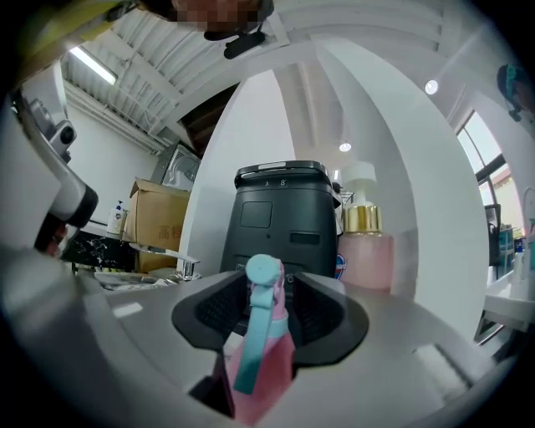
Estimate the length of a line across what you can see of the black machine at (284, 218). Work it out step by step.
Real size ≈ 48.7 cm
Edges: (232, 210), (335, 227)
Size in the image = √((335 - 232)² + (227 - 210)²) = 104 px
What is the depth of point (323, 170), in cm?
50.1
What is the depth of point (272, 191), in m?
0.57
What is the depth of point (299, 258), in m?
0.45
